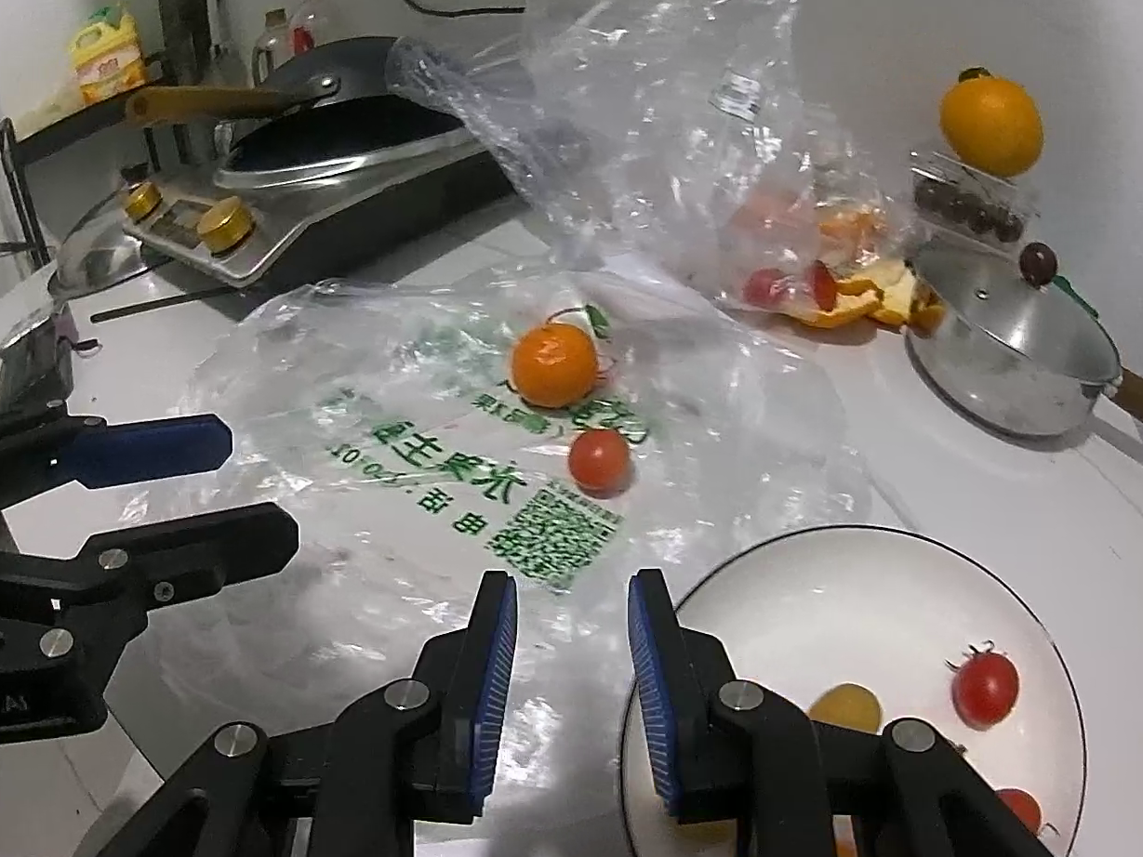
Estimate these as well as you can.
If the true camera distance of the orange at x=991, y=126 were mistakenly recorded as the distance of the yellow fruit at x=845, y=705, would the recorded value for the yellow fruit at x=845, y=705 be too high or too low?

Too high.

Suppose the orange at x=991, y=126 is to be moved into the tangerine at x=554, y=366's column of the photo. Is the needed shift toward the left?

Yes.

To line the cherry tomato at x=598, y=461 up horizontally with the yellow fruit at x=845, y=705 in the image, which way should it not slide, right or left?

Left.

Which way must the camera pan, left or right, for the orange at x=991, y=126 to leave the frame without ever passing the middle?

Left.

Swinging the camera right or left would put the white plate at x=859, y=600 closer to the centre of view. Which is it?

Right.

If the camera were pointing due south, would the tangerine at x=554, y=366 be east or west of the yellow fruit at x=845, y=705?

East.

